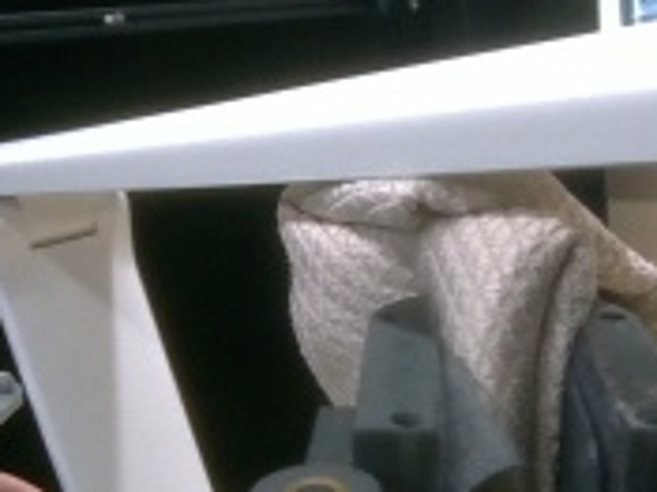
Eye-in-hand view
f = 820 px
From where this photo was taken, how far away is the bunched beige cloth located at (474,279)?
It's about 0.090 meters away.
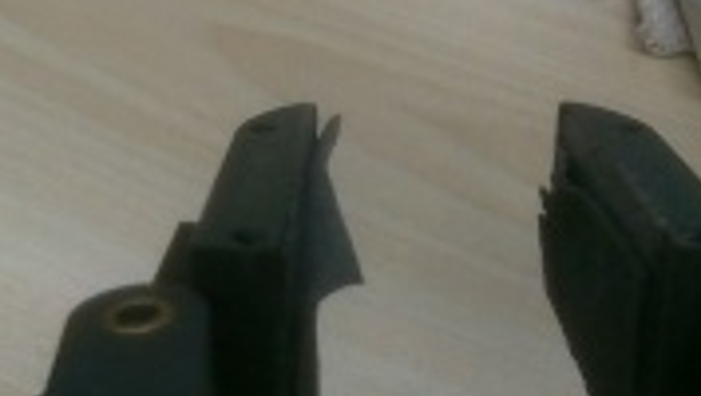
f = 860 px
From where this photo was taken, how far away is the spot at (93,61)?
It's about 0.178 meters away.
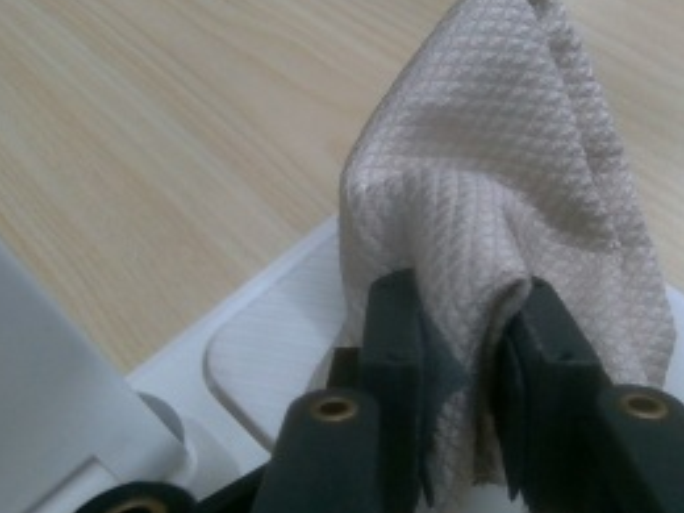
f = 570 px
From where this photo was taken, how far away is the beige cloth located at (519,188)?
It's about 0.096 meters away.
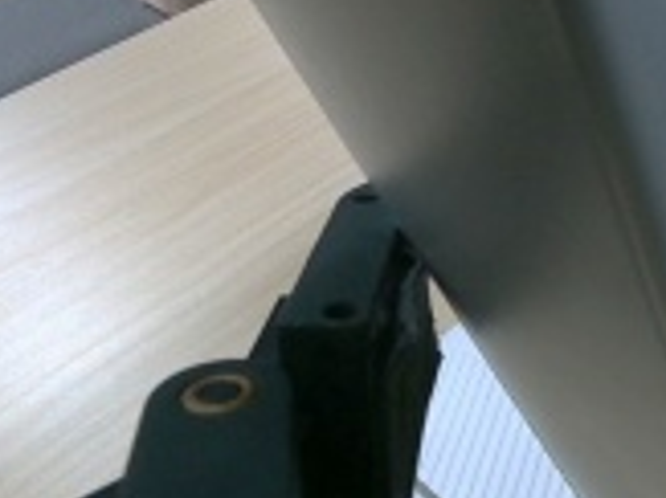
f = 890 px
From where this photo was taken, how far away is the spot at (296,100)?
It's about 0.439 meters away.
